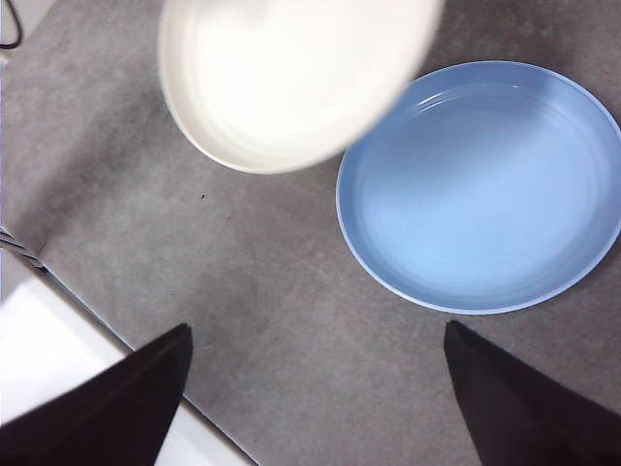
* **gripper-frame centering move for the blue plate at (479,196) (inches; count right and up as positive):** [4.7, -0.9]
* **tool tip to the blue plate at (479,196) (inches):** 9.6
